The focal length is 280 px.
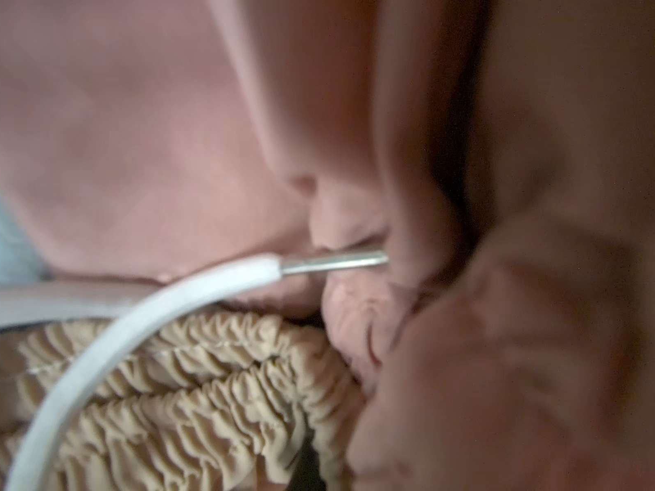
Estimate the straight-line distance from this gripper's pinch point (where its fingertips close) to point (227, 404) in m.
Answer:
0.042

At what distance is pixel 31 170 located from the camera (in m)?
0.070

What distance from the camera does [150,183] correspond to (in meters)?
0.071

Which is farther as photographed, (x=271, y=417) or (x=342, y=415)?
(x=271, y=417)

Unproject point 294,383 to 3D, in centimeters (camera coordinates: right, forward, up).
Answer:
(-1.1, 9.1, -4.2)

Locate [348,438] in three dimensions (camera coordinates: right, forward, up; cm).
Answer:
(0.6, 7.1, -4.7)

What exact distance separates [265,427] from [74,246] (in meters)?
0.081

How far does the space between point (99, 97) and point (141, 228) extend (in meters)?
0.030

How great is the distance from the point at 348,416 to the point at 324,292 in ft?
0.112

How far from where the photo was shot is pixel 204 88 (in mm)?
61

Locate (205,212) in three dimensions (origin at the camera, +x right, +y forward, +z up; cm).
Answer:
(-3.2, 7.4, 0.8)

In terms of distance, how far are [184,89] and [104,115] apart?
2.1 centimetres

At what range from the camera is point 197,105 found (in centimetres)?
6.3

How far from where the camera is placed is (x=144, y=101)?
0.209 feet

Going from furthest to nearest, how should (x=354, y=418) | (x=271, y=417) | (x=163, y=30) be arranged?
1. (x=271, y=417)
2. (x=354, y=418)
3. (x=163, y=30)

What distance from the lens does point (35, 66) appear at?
0.204ft

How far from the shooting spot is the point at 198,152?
0.220 ft

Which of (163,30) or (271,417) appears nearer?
(163,30)

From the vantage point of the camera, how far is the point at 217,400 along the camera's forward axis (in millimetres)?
105

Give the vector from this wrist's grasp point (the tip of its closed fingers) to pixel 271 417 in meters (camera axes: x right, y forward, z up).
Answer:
(-0.023, 0.006, -0.007)

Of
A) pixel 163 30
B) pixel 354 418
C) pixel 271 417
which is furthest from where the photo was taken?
pixel 271 417

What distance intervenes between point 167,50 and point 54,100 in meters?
0.030

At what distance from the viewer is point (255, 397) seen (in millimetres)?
101

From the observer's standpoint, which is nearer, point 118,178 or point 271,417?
point 118,178
